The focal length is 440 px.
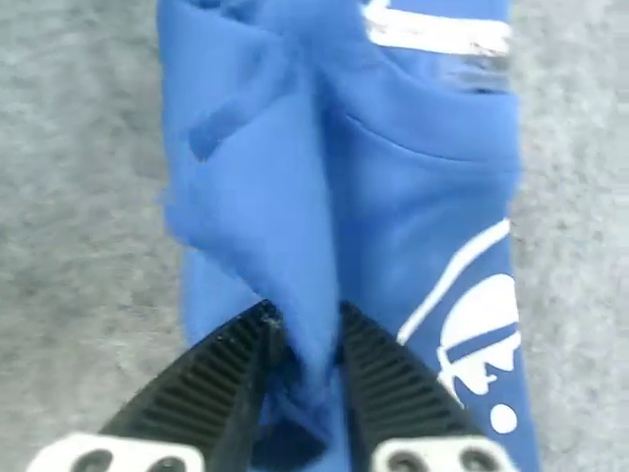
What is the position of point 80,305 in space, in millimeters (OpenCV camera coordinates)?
(-83, 23, 151)

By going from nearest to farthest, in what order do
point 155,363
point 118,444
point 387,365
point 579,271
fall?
point 118,444 → point 387,365 → point 155,363 → point 579,271

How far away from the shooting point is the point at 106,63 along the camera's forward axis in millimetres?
138

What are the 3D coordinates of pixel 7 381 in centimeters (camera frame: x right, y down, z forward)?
(-10.8, 4.9, 15.1)

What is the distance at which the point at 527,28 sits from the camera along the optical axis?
0.524ft

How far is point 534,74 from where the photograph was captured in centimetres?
16.4

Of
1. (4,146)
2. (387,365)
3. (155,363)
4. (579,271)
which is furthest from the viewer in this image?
(579,271)

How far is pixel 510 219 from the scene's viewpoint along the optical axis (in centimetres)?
17.2

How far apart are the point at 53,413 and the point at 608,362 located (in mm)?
222

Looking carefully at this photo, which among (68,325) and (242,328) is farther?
(68,325)

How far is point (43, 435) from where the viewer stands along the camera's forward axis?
0.156 m

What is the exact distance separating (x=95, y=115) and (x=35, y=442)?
0.116 m

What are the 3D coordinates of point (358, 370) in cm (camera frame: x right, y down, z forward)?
(0.8, 3.0, 10.0)

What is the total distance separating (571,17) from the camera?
16.2cm

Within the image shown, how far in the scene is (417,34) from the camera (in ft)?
0.465

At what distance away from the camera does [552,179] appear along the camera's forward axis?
0.566 ft

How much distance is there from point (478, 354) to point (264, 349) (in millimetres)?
96

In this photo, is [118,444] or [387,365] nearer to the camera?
[118,444]

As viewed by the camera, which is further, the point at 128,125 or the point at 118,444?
the point at 128,125

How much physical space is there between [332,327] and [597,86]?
0.139 metres

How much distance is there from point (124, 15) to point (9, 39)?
0.115 feet

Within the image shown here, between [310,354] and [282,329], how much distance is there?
0.010 m

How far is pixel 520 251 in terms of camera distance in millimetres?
175
